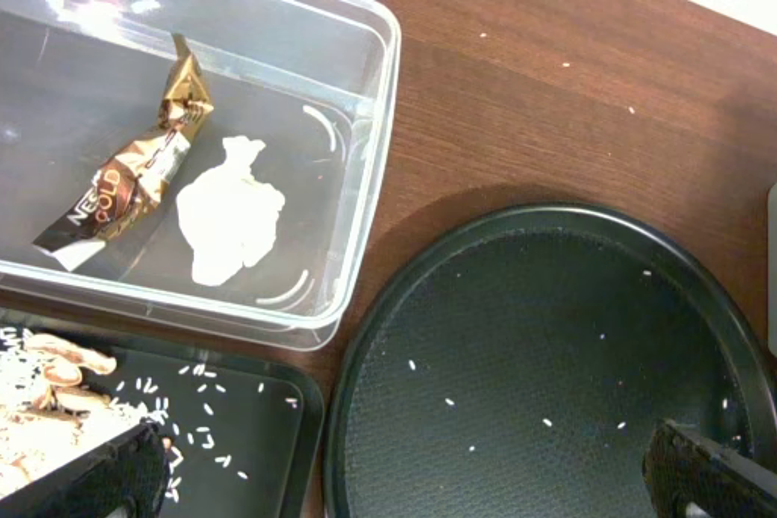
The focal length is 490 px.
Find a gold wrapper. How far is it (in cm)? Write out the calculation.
Position in the image: (137, 167)
Opposite edges: (65, 269), (200, 69)
Span in the image = √((200 − 65)² + (269 − 69)²) = 241 px
Actual span ≈ 14.2 cm
Distance from the camera = focal length × actual span / span in the image = 490 × 14.2 / 241 = 28.9 cm
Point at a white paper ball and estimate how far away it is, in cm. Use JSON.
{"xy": [232, 212], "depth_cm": 29.2}
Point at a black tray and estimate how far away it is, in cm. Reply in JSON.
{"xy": [252, 446], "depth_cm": 30.8}
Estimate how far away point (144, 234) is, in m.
0.316
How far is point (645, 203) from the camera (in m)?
0.428
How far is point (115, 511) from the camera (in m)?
0.079
